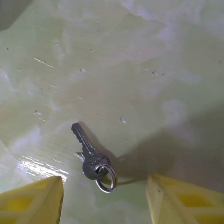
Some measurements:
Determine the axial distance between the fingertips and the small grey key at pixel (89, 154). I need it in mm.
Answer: 15 mm
